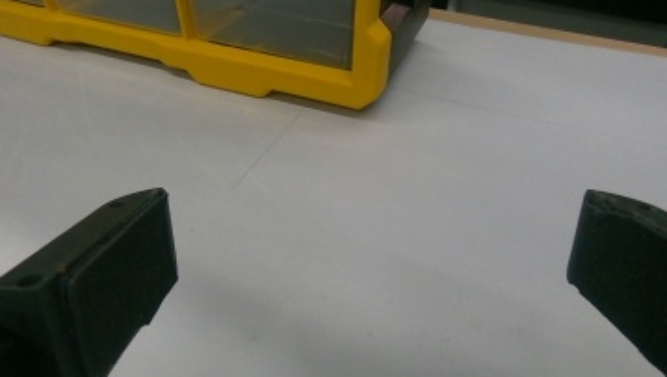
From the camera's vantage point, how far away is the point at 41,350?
2.17 inches

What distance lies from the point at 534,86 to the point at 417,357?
23.1 cm

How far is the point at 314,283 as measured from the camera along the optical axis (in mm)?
161

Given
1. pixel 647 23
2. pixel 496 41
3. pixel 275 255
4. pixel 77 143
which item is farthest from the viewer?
pixel 647 23

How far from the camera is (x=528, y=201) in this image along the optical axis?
0.200m

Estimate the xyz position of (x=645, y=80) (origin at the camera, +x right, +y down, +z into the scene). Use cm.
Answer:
(23.6, -8.2, 30.1)

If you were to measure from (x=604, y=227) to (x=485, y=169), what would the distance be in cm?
14.0

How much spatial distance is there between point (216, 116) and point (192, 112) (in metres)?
0.016

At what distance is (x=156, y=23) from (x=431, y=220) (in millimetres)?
220

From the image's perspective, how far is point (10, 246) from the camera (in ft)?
0.558

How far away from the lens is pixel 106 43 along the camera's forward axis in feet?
0.942

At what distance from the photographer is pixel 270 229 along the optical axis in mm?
181

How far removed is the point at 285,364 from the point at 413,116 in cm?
17.1

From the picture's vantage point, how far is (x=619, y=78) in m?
0.301

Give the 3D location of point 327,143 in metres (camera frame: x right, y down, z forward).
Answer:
(-0.003, -0.025, 0.230)

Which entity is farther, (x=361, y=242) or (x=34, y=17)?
(x=34, y=17)

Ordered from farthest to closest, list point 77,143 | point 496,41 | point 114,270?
point 496,41 → point 77,143 → point 114,270

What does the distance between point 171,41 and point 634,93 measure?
32.4 centimetres

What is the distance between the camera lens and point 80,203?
19.0 cm

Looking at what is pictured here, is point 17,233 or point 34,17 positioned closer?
point 17,233

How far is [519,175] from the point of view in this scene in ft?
0.703

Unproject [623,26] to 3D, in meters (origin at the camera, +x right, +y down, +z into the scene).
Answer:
(0.943, -0.526, 1.296)

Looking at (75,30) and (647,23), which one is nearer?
(75,30)
